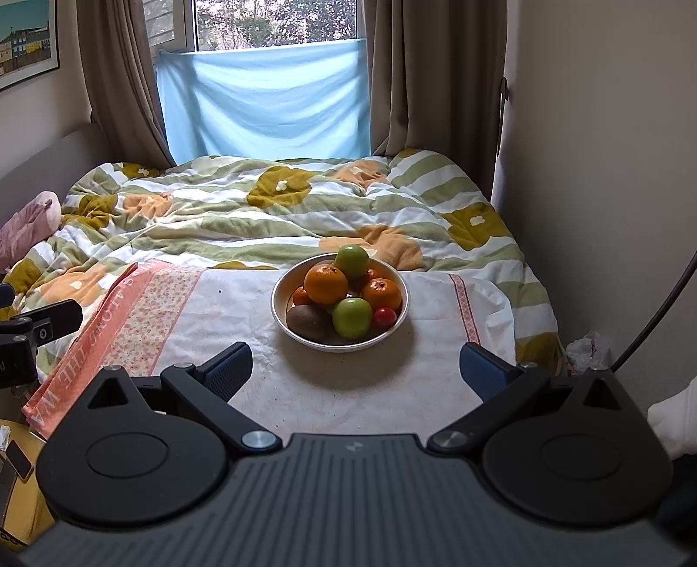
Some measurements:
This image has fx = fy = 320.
(1) Judging from the image, how far is the small red fruit located at (x=385, y=317) from the wall located at (x=610, y=174) (centimeters)? Answer in a sentence.
Solution: The 3D distance between the small red fruit located at (x=385, y=317) and the wall located at (x=610, y=174) comes to 75.5 cm.
(2) depth from camera for the cream bowl located at (x=283, y=325)
[centimeters] Answer in a sentence.
Solution: The cream bowl located at (x=283, y=325) appears at a camera distance of 41.4 cm.
(3) What's the depth of the white cloth located at (x=243, y=305) in this frame (centimeters)? Answer in a sentence.
Solution: The range from the camera to the white cloth located at (x=243, y=305) is 49.3 cm.
(4) please estimate depth for the spot at pixel (x=506, y=274)
[centimeters] Answer in a sentence.
Solution: The spot at pixel (x=506, y=274) sits 74.2 cm from the camera.
(5) How far does the camera sit from the small red fruit located at (x=385, y=317) (centimeters)? Answer in a sentence.
Solution: In camera coordinates, the small red fruit located at (x=385, y=317) has a depth of 41.4 cm.
(6) Find the distance between the spot at pixel (x=192, y=210) and the camera. [centimeters] Answer in a sentence.
Solution: The spot at pixel (x=192, y=210) appears at a camera distance of 108.0 cm.
